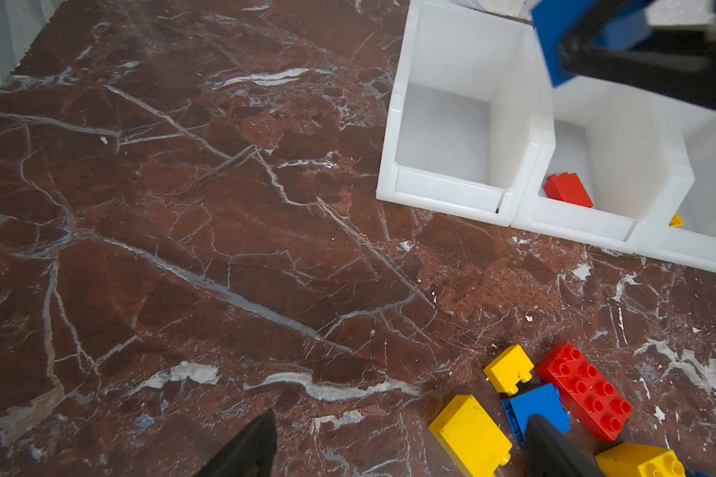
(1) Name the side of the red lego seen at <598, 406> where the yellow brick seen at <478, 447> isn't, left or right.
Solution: right
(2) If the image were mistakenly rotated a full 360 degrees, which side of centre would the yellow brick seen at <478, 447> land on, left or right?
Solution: right
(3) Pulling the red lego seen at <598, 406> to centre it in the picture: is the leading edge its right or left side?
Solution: left
